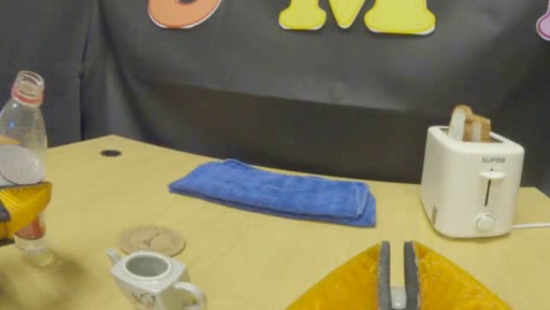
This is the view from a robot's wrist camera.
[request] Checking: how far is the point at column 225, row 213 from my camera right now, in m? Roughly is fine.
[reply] 0.58 m
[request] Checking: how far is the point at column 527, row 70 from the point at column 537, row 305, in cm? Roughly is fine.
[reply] 52 cm
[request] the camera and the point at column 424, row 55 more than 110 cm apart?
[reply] no
